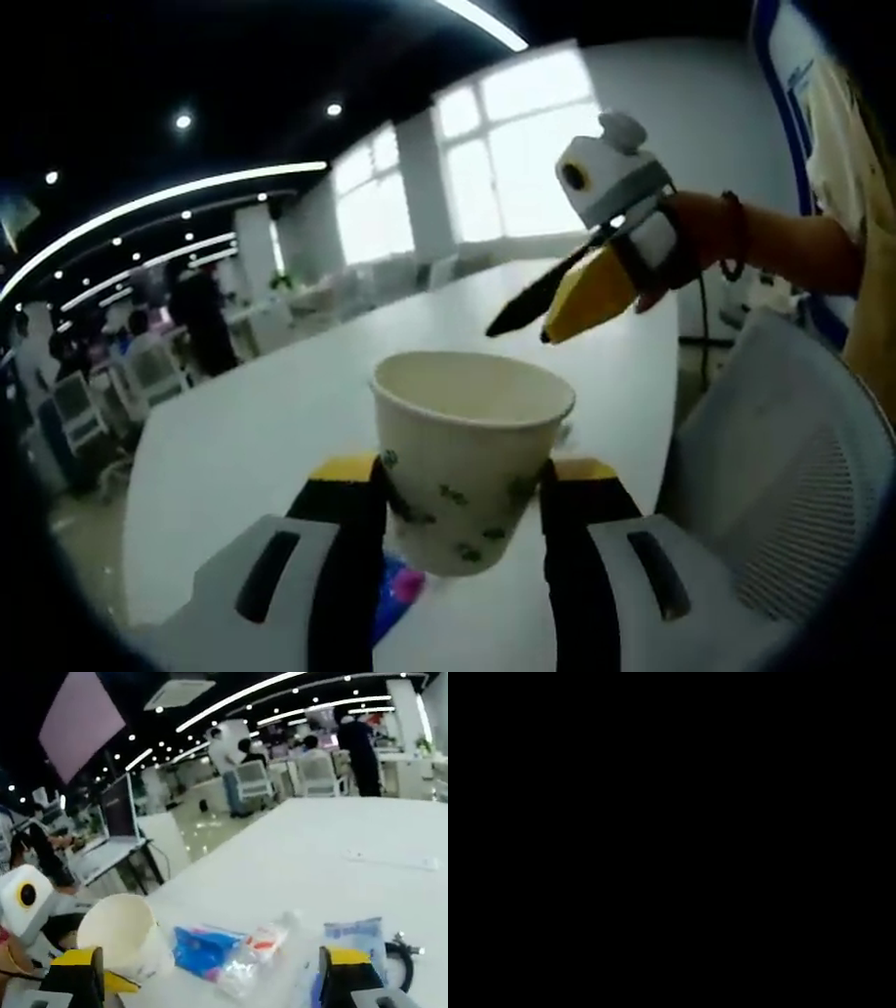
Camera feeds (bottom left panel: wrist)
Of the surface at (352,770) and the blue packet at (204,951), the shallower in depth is the blue packet at (204,951).
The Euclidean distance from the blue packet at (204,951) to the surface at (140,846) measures 46.3 cm.
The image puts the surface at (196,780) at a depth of 507.5 cm.
